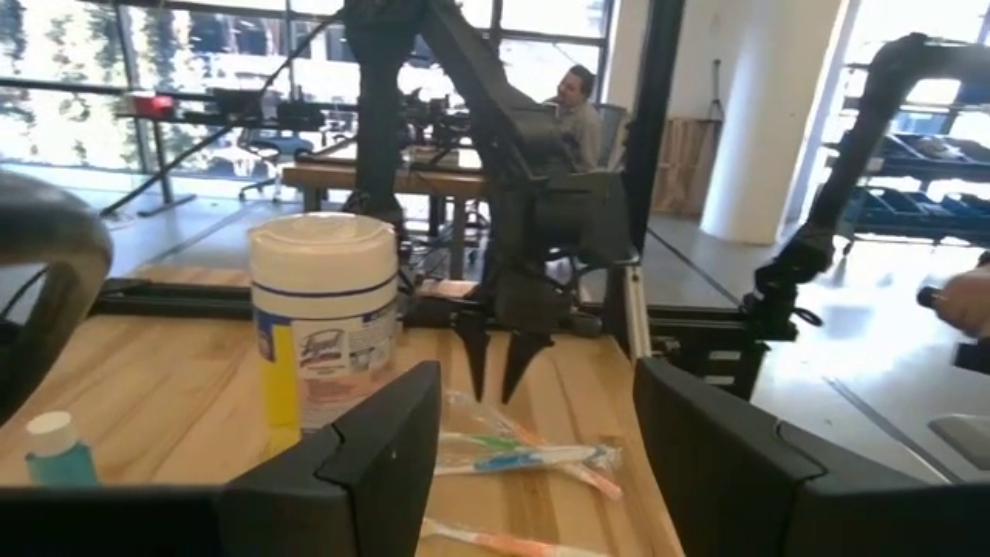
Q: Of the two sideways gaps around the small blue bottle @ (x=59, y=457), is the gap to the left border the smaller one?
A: Yes.
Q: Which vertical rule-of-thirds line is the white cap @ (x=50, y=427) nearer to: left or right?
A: Left.
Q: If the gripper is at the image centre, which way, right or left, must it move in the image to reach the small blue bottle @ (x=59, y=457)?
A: Left.
